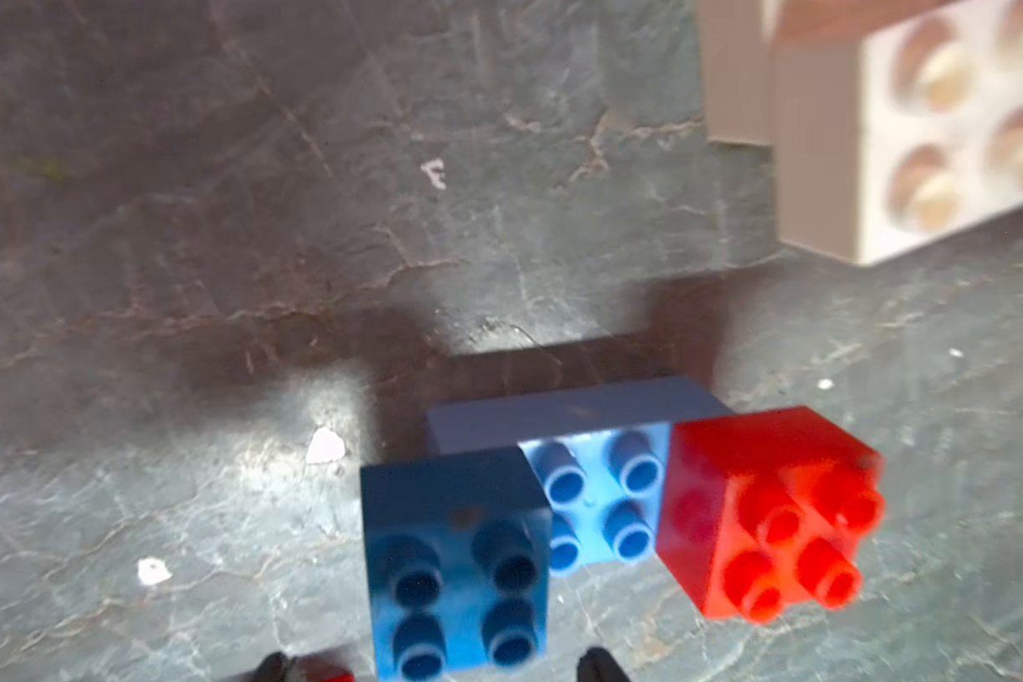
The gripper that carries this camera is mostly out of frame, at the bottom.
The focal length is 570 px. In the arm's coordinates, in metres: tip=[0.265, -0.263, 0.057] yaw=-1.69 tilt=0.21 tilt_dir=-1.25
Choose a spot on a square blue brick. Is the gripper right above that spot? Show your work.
Square blue brick: at (457, 565)
Spot straight below the gripper: (435, 667)
Offset right in the picture ≈ 0.004 m
Offset up in the picture ≈ 0.018 m
Picture right, in the arm's axes = (cos(yaw), sin(yaw)) = (cos(-1.69), sin(-1.69)) = (-0.119, -0.993)
Picture up, in the arm's axes = (-sin(yaw), cos(yaw)) = (0.993, -0.119)
Move = offset right · picture right + offset up · picture up = 0.004 · (-0.119, -0.993) + 0.018 · (0.993, -0.119) = (0.017, -0.006) m
Goal = tip + move = (0.265, -0.263) + (0.017, -0.006) = (0.282, -0.269) m
Length of the move = √(0.017² + (-0.006)²) = 0.018 m
Lined up (within 0.02 m)? 0.018 < 0.02, so yes
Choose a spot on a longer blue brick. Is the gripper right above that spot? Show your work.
Longer blue brick: at (596, 503)
Spot straight below the gripper: (435, 667)
Offset right in the picture ≈ 0.039 m
Offset up in the picture ≈ 0.012 m
Picture right, in the arm's axes = (cos(yaw), sin(yaw)) = (cos(-1.69), sin(-1.69)) = (-0.119, -0.993)
Picture up, in the arm's axes = (-sin(yaw), cos(yaw)) = (0.993, -0.119)
Move = offset right · picture right + offset up · picture up = 0.039 · (-0.119, -0.993) + 0.012 · (0.993, -0.119) = (0.007, -0.040) m
Goal = tip + move = (0.265, -0.263) + (0.007, -0.040) = (0.272, -0.303) m
Length of the move = √(0.007² + (-0.040)²) = 0.041 m
Lined up (within 0.02 m)? 0.041 ≥ 0.02, so no
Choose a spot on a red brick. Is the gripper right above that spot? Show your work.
Red brick: at (764, 511)
Spot straight below the gripper: (435, 667)
Offset right in the picture ≈ 0.059 m
Offset up in the picture ≈ 0.022 m
Picture right, in the arm's axes = (cos(yaw), sin(yaw)) = (cos(-1.69), sin(-1.69)) = (-0.119, -0.993)
Picture up, in the arm's axes = (-sin(yaw), cos(yaw)) = (0.993, -0.119)
Move = offset right · picture right + offset up · picture up = 0.059 · (-0.119, -0.993) + 0.022 · (0.993, -0.119) = (0.015, -0.061) m
Goal = tip + move = (0.265, -0.263) + (0.015, -0.061) = (0.280, -0.324) m
Length of the move = √(0.015² + (-0.061)²) = 0.063 m
Lined up (within 0.02 m)? 0.063 ≥ 0.02, so no
